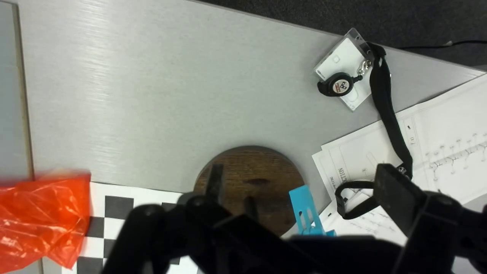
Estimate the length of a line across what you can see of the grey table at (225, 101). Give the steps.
True size ≈ 46.0 cm
Edge pixels: (26, 77), (376, 120)
Size in pixels = sqrt((376 - 26)^2 + (120 - 77)^2) = 353 px
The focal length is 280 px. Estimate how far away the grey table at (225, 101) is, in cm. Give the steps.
Depth = focal length * true size / size in pixels = 280 * 46.0 / 353 = 36.5 cm
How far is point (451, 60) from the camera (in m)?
1.087
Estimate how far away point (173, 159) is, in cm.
39.3
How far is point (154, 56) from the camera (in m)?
0.340
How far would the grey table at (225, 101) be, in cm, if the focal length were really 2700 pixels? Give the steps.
Depth = focal length * true size / size in pixels = 2700 * 46.0 / 353 = 351.8 cm
